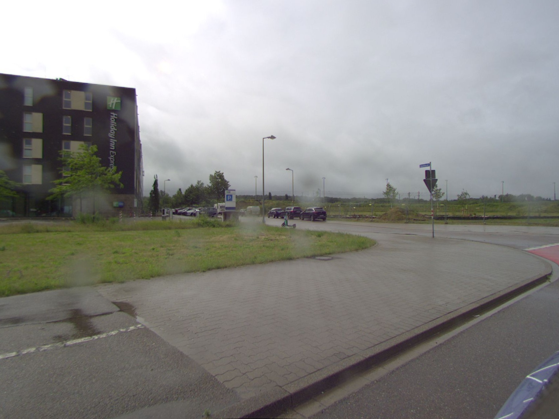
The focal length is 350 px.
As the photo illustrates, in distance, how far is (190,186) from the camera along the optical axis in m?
66.6

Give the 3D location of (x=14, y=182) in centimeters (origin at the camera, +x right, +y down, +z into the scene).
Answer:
(-2633, -254, 3298)

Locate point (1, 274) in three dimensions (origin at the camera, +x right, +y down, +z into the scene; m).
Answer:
(-5.14, 1.16, 6.14)

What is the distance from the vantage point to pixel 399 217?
40.2 metres

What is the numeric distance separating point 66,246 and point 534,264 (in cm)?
1463

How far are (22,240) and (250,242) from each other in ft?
29.7

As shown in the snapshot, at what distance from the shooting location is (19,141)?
1532 inches

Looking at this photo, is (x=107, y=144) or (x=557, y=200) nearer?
(x=557, y=200)

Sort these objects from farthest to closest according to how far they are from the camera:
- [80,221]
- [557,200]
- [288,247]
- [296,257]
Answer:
1. [557,200]
2. [80,221]
3. [288,247]
4. [296,257]

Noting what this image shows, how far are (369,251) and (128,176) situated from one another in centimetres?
3954

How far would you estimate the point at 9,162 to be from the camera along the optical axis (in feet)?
126

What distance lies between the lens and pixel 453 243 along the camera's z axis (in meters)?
14.9

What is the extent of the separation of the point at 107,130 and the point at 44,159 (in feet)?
26.0

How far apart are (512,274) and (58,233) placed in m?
18.4

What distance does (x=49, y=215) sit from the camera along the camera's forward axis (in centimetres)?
4001

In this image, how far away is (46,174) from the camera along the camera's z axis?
39891mm

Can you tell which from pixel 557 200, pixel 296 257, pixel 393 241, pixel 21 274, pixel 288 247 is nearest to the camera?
pixel 21 274

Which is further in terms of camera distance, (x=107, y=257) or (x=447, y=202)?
(x=447, y=202)

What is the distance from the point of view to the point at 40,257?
30.3 feet

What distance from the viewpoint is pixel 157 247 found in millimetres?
11427

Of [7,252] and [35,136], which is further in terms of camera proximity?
[35,136]

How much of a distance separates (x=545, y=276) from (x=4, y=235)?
64.6 feet

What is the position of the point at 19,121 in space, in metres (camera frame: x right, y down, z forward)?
(-30.52, -9.93, 38.90)
